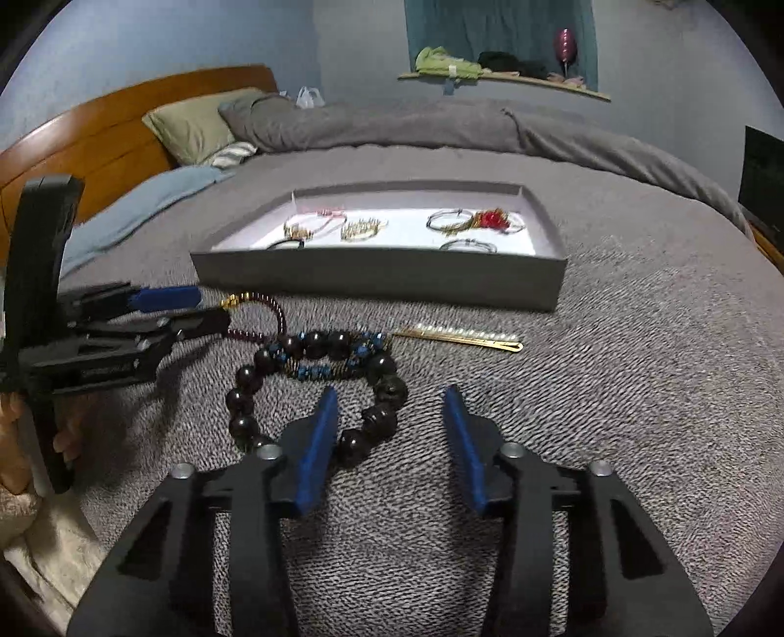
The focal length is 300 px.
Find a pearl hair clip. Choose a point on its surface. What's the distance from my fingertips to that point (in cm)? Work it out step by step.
Where the fingertips would meet: at (390, 404), depth: about 12.9 cm
Pearl hair clip: at (431, 332), depth: about 15.7 cm
Forward = object depth - fingertip depth = 15.7 - 12.9 = 2.8 cm
Right of the fingertips: about 2.2 cm
Down from the fingertips: about -3.0 cm
Straight-line distance = sqrt(forward^2 + right^2 + down^2) = sqrt(2.8^2 + 2.2^2 + (-3.0)^2) = 4.7 cm
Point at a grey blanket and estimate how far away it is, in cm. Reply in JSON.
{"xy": [632, 343], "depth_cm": 13.0}
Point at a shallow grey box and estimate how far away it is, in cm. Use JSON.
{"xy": [518, 281], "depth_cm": 16.1}
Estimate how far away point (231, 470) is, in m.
0.069
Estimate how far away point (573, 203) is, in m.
0.336
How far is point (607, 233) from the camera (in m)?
0.251
